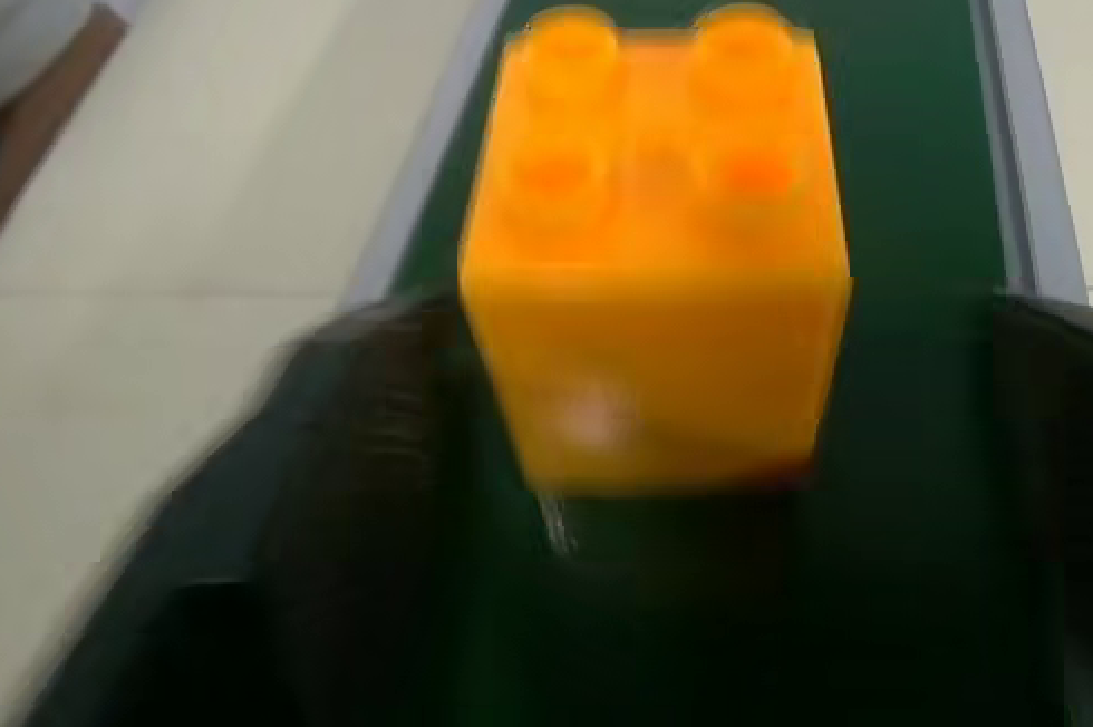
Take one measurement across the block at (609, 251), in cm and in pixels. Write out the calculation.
Actual size ≈ 3.2 cm
Edges: (459, 259), (846, 239)
Apparent size = √((846 − 459)² + (259 − 239)²) = 388 px
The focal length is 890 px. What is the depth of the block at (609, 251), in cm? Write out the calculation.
Depth = focal length × actual size / apparent size = 890 × 3.2 / 388 = 7.3 cm
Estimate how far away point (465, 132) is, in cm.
12.3
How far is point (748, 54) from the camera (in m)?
0.081
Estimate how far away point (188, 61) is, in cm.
27.4
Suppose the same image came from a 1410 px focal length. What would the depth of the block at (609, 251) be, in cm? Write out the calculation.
Depth = focal length × actual size / apparent size = 1410 × 3.2 / 388 = 11.6 cm
